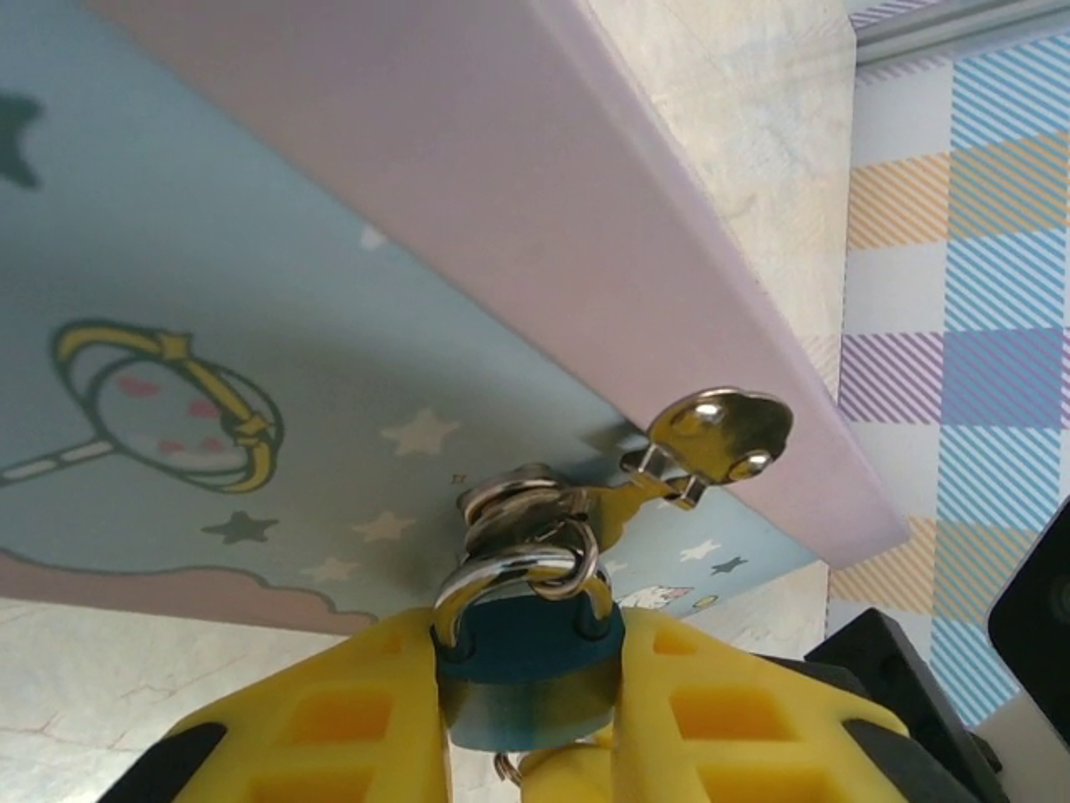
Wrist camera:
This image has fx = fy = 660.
will need to grip the padlock, how wide is it
A: 48 millimeters
B: 23 millimeters
Answer: B
What's the depth to the padlock?
A: 79 millimeters
B: 53 millimeters
Answer: A
